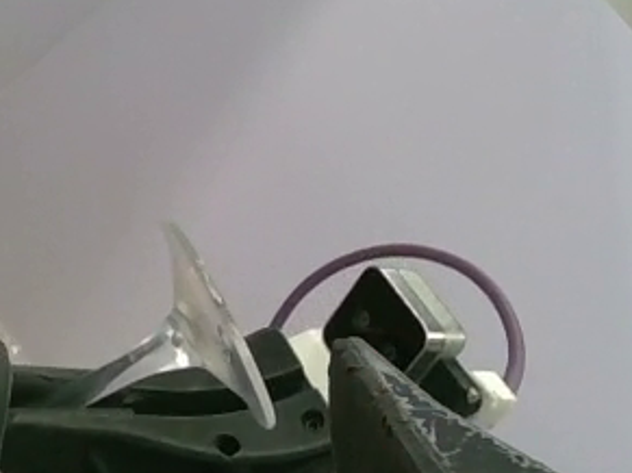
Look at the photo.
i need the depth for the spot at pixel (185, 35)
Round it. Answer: 101 centimeters.
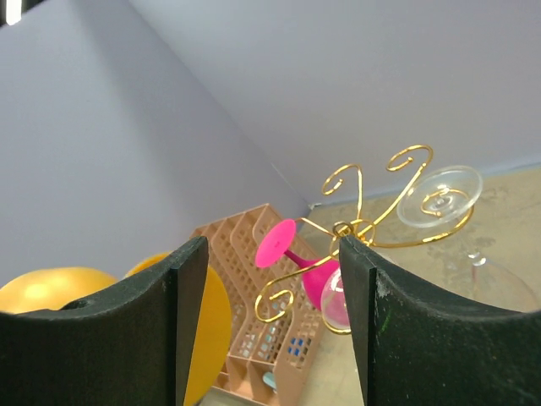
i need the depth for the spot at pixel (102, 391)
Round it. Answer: 7 centimeters.
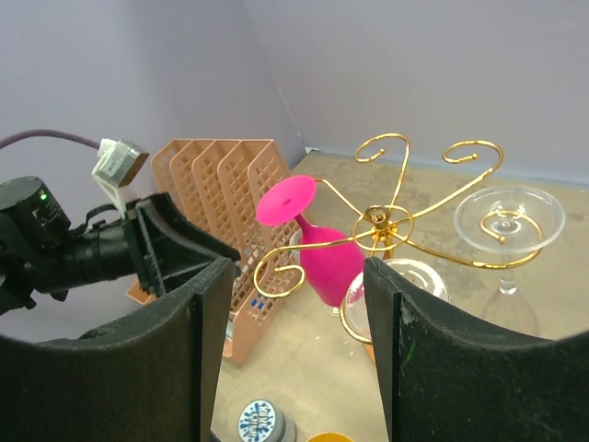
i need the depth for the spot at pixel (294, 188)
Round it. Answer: 41 centimeters.
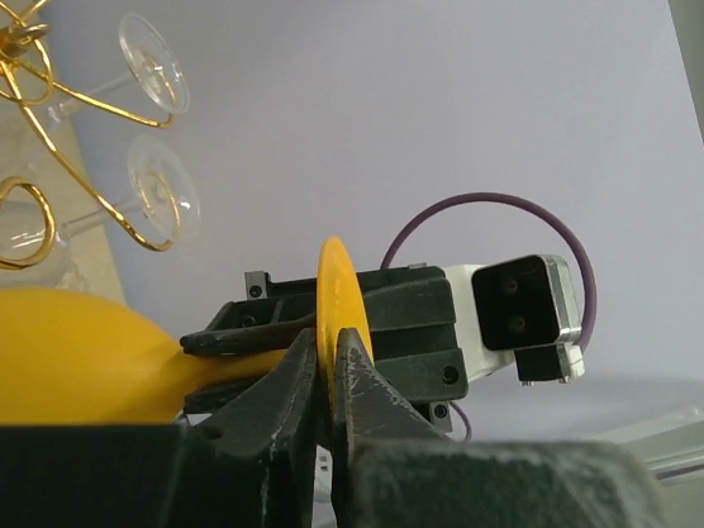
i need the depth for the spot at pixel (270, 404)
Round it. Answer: 9 centimeters.
